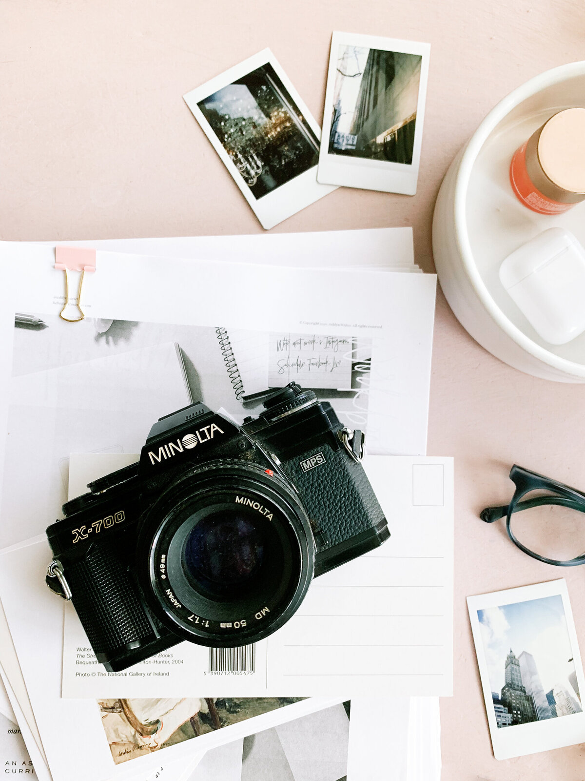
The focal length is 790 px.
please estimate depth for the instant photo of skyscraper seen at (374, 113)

0.390 m

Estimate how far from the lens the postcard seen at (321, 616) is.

0.382 m

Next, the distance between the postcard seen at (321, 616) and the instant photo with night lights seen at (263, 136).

0.235 m

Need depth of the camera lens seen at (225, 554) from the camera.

0.337 m

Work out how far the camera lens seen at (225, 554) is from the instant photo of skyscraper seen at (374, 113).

0.223 m

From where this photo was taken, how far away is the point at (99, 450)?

0.379 m

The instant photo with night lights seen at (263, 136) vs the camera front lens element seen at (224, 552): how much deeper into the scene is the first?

0.052 m

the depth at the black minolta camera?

0.335 m

